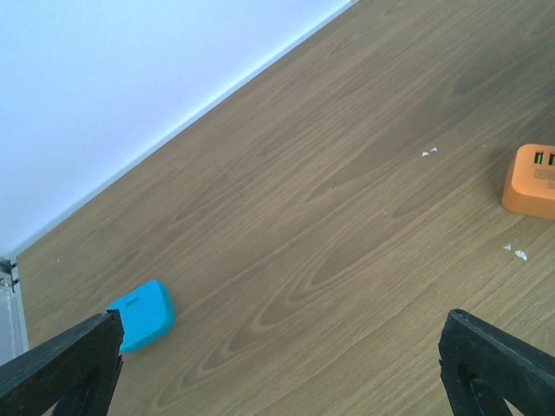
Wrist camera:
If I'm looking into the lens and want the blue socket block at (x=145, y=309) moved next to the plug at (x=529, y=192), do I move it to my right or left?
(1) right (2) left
2

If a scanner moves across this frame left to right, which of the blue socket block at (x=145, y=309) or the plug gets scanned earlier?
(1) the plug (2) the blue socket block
2

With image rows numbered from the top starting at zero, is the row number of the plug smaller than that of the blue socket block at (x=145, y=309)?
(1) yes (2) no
1

